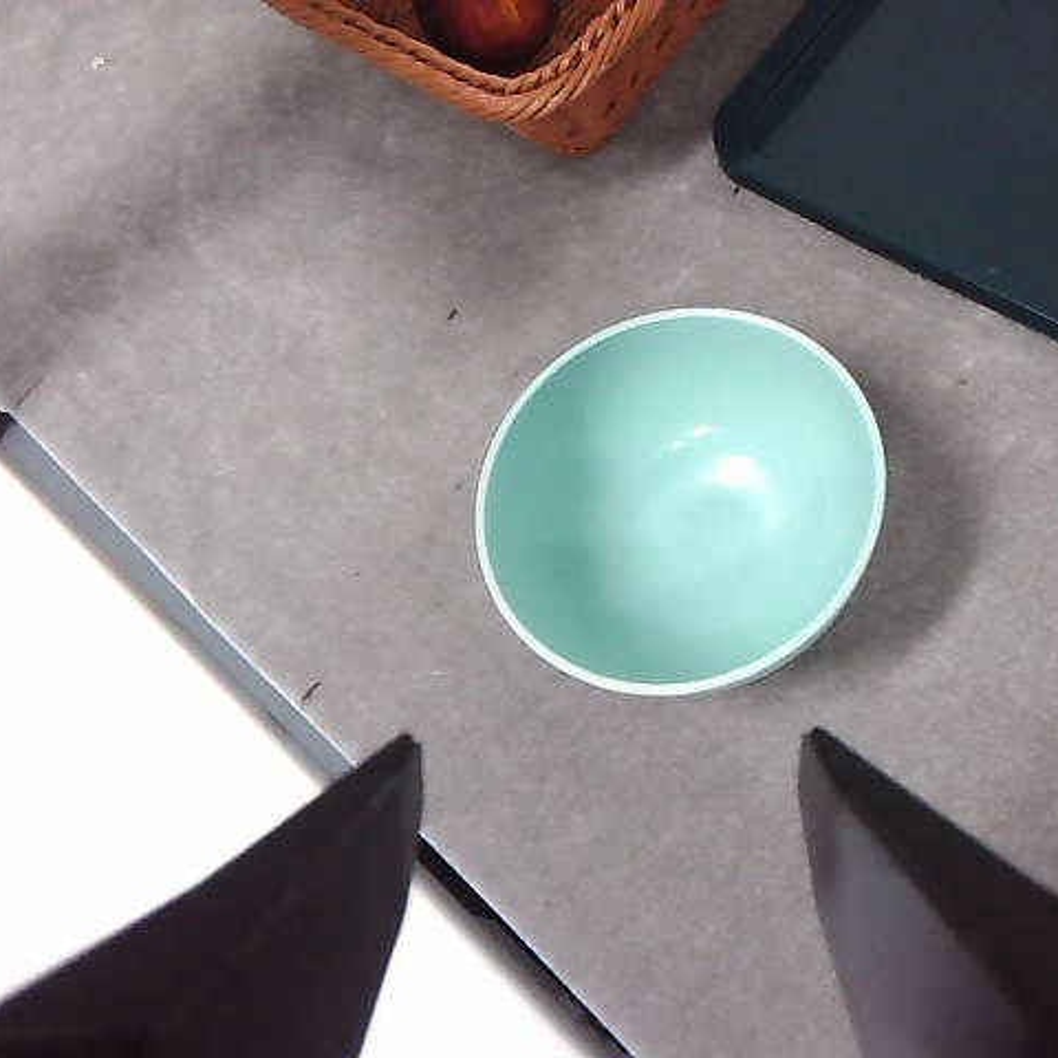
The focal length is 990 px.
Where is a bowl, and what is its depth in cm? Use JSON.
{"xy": [682, 499], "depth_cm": 33.7}
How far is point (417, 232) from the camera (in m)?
0.424
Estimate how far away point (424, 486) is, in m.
0.377
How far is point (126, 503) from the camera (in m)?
0.417
